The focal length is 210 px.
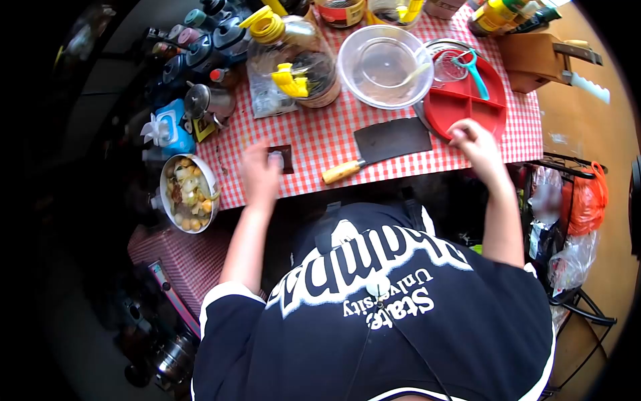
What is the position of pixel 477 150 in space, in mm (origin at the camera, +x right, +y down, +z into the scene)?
(233, -78, 236)

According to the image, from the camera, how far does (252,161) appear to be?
1.262 feet

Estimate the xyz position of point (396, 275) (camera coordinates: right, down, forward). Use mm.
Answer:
(79, 79, 197)

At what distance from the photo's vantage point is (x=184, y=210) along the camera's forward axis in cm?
46.7

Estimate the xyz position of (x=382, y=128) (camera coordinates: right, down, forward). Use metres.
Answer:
(0.137, -0.164, 0.430)

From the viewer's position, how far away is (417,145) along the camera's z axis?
42.5 centimetres

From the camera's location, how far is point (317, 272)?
21.7cm

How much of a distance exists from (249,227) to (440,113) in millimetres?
456

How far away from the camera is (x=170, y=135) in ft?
1.369

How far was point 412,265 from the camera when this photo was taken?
19.8cm

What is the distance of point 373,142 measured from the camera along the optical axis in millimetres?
439

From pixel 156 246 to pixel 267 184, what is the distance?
0.877 metres

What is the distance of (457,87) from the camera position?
0.357 metres

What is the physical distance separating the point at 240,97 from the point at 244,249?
1.229 feet

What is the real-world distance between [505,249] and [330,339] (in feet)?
0.916

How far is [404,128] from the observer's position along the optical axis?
1.388ft
